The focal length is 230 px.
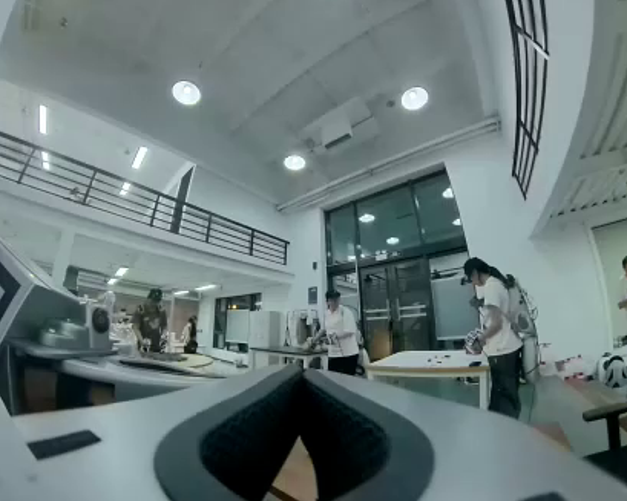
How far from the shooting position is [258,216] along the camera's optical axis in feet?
19.560

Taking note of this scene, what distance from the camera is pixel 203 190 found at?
16.202 feet

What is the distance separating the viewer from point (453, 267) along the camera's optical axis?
13.407ft

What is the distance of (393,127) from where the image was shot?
14.935 feet

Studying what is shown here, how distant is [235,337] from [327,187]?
4.932 meters

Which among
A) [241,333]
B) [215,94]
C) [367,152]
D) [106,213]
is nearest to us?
[106,213]

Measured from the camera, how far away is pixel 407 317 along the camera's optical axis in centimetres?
443.7

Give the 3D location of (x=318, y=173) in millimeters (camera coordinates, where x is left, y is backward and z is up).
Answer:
(-125, -5978, 2035)

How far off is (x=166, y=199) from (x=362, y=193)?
443.2cm

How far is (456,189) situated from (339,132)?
251.3cm

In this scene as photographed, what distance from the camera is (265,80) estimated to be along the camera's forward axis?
3.754m

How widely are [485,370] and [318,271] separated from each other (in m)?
4.471

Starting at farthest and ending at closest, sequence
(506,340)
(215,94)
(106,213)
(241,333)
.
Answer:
(241,333) → (215,94) → (106,213) → (506,340)

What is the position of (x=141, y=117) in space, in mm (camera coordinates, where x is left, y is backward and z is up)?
(3339, -3535, 2632)

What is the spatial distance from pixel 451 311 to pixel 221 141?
605.1 cm

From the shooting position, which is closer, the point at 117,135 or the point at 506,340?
the point at 506,340

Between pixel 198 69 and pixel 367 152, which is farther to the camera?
pixel 367 152

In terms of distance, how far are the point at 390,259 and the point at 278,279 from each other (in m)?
2.774

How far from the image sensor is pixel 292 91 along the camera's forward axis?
13.104 ft

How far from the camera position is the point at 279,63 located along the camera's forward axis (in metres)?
3.476

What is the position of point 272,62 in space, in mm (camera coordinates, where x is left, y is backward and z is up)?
(719, -3441, 3370)

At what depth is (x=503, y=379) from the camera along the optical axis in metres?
1.237

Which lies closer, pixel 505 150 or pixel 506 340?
pixel 506 340
